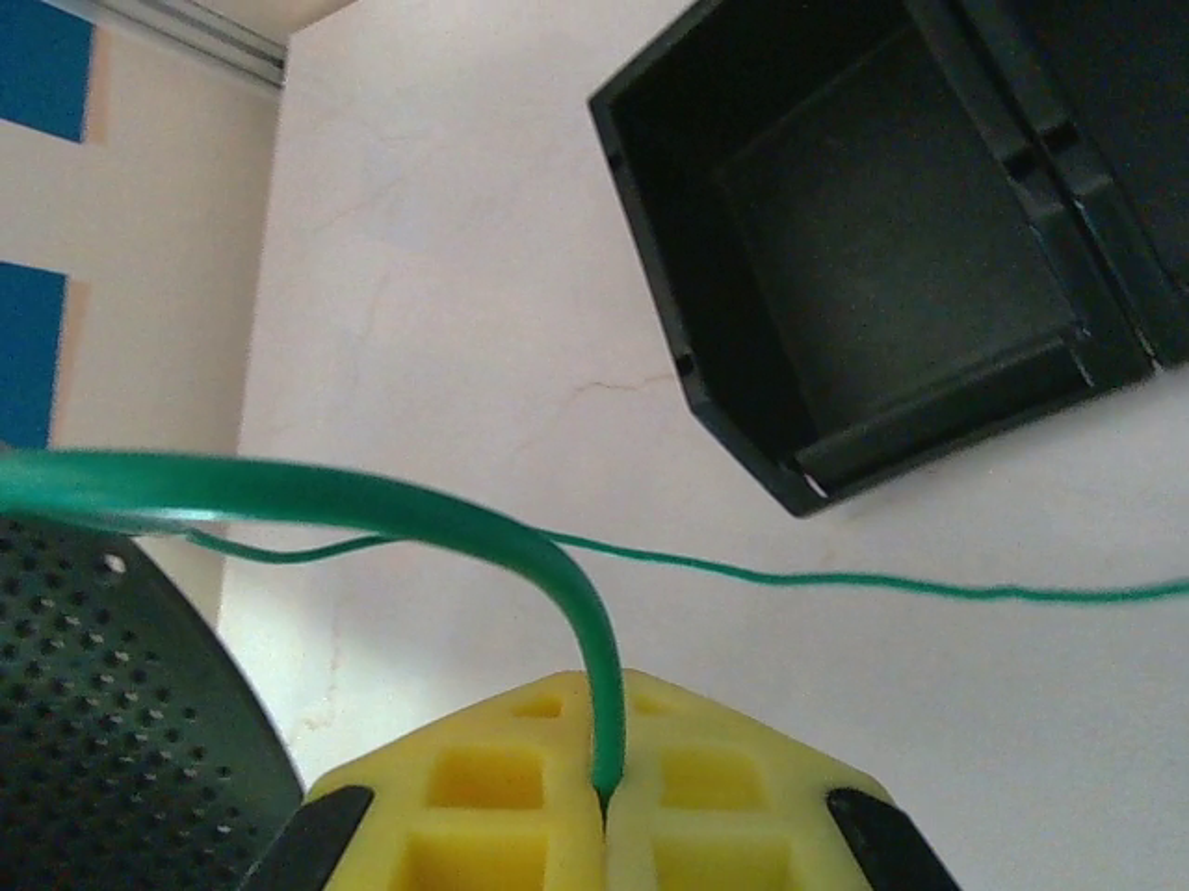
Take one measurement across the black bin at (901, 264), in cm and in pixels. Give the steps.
Physical span ≈ 13.1 cm
Opposite edges: (655, 297), (1080, 125)
Span in pixels = √((1080 − 655)² + (297 − 125)²) = 458 px
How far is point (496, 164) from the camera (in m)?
0.447
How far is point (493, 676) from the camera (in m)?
0.418
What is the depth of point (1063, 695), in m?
0.239
